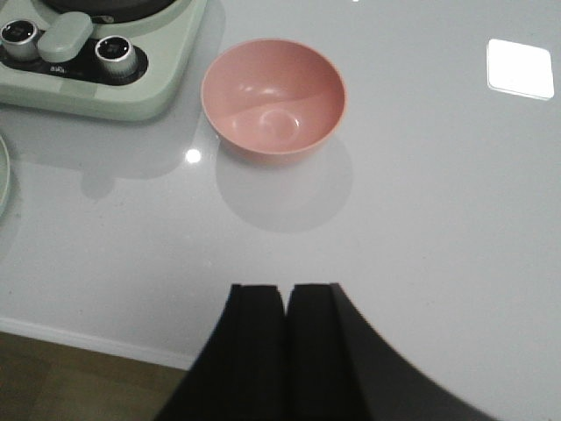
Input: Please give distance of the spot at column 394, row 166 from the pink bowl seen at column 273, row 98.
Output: Around 14.2 centimeters
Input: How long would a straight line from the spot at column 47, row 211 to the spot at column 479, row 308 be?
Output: Around 39.0 centimeters
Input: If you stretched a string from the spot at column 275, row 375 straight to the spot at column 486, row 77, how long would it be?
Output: Around 51.6 centimeters
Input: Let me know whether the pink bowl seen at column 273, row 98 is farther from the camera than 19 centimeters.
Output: Yep
